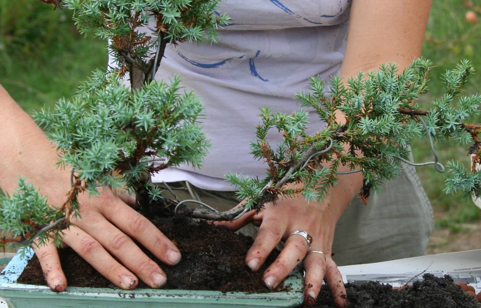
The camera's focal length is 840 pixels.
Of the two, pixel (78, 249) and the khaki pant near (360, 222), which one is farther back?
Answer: the khaki pant near (360, 222)
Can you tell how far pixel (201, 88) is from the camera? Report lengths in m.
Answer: 1.119m
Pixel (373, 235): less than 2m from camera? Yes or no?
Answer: yes
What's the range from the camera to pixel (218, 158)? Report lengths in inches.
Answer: 45.2in
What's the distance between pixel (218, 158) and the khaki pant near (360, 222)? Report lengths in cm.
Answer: 25.3cm
